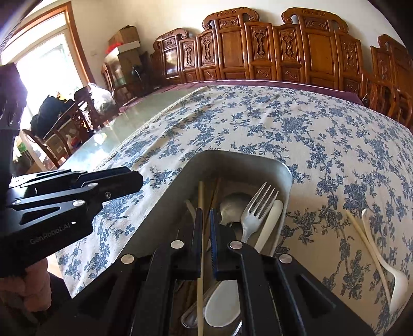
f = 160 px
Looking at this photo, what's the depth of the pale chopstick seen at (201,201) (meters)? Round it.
approx. 0.20 m
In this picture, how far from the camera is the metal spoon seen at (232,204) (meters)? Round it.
approx. 0.19 m
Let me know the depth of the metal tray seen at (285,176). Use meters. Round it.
approx. 0.15 m
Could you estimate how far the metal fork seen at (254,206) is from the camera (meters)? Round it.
approx. 0.17 m
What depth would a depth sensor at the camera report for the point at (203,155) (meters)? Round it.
approx. 0.20 m
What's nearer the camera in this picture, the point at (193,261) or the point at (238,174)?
the point at (193,261)
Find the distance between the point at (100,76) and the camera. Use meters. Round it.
approx. 1.44 m
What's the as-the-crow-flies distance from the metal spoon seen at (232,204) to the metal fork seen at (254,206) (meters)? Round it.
approx. 0.03 m
